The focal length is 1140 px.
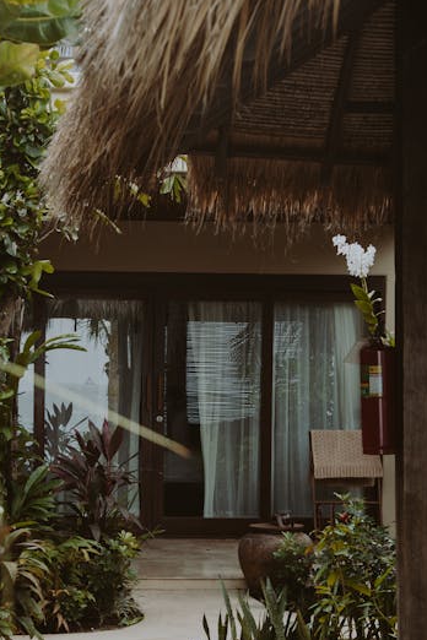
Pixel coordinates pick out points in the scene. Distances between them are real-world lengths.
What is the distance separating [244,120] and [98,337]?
18.8 feet

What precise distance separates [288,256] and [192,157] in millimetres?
5412

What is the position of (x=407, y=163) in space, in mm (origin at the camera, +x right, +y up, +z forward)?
(660, 530, 3983)

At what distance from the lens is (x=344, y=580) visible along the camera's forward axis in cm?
497

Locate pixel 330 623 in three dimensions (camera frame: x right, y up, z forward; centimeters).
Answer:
(50, -129, 480)

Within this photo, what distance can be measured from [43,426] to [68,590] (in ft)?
8.48

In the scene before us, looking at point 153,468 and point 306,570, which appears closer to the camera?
point 306,570

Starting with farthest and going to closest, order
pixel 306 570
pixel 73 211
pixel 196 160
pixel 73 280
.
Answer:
pixel 73 280 → pixel 306 570 → pixel 196 160 → pixel 73 211

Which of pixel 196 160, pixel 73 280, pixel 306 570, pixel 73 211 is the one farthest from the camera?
pixel 73 280

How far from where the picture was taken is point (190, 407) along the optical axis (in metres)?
10.2

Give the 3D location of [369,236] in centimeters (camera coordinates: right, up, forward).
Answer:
(129, 69, 962)

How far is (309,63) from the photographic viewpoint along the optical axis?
437cm

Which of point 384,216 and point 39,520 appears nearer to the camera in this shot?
point 384,216

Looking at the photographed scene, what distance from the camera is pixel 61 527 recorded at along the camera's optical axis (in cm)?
695

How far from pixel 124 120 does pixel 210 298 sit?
7103mm

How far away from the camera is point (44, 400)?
9.78 metres

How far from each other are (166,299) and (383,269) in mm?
1898

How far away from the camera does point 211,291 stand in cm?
1015

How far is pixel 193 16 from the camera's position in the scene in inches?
105

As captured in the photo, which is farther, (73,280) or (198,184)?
(73,280)

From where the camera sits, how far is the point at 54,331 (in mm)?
10023

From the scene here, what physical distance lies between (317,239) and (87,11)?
7.00 meters

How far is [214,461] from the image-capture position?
33.4ft
